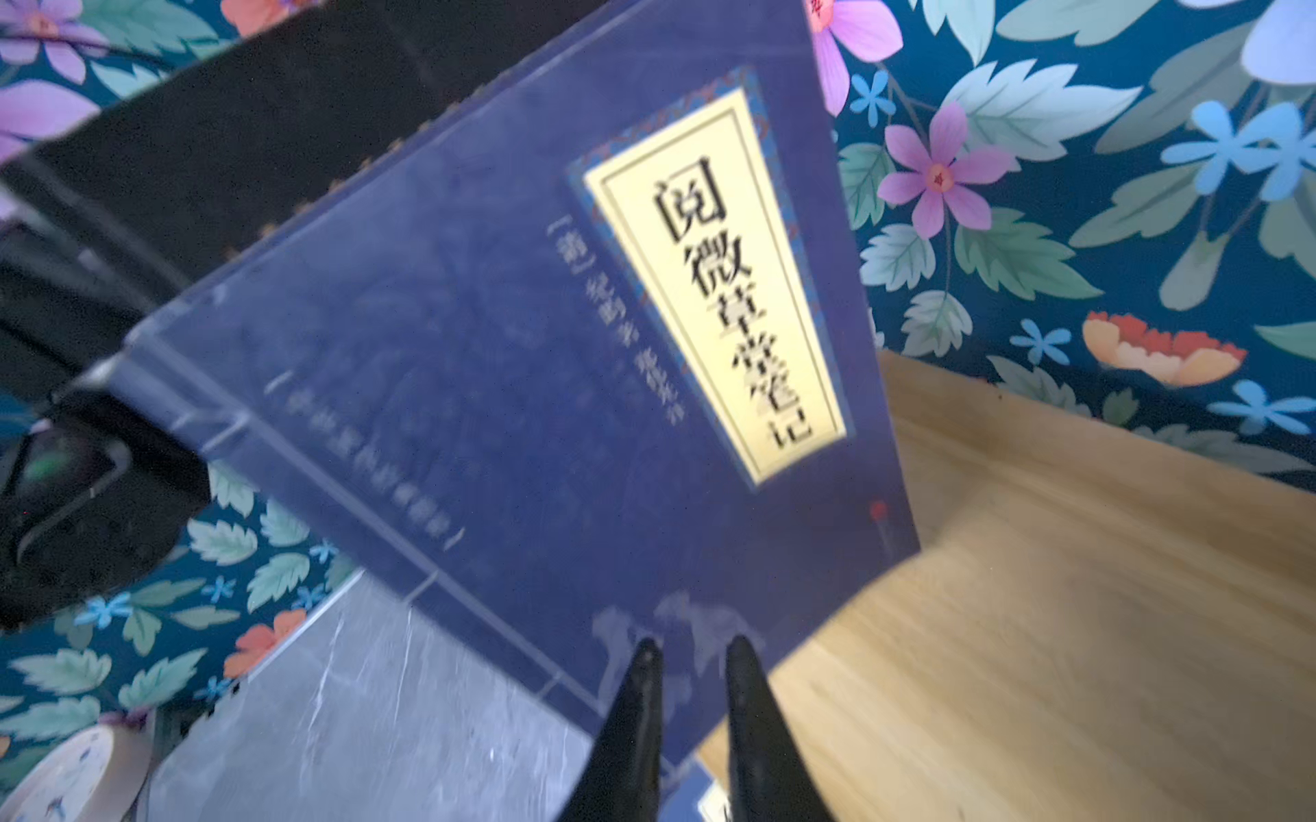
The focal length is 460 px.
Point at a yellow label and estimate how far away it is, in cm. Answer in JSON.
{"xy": [683, 192], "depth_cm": 9.4}
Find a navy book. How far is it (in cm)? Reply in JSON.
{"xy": [537, 364], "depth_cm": 10.1}
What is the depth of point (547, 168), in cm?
8.4
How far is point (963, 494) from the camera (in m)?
0.196
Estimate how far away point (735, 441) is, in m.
0.128
